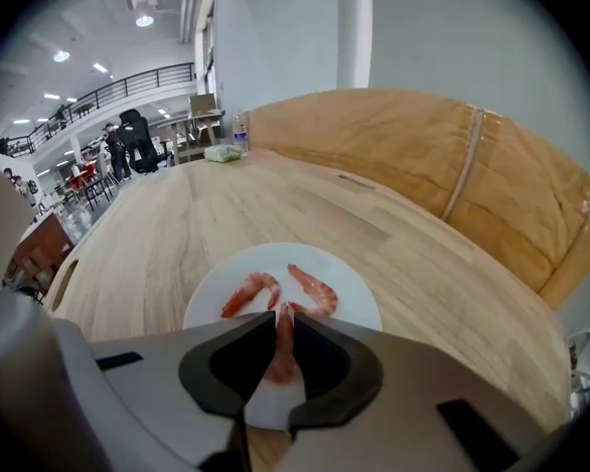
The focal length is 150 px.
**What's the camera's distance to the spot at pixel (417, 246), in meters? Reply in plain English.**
The z-distance from the camera to the spot at pixel (417, 246) is 0.197 m.

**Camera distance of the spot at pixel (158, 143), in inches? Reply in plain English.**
Relative to the camera, the spot at pixel (158, 143) sits at a depth of 64.2 in.

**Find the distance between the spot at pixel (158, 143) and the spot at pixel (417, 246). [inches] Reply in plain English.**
The spot at pixel (158, 143) and the spot at pixel (417, 246) are 119.3 in apart.

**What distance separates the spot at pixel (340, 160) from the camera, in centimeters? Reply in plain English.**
From where the picture was taken, the spot at pixel (340, 160) is about 49.9 cm away.

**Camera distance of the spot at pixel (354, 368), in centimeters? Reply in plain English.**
From the viewpoint of this photo, the spot at pixel (354, 368) is 4.5 cm away.

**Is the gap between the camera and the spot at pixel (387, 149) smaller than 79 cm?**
Yes

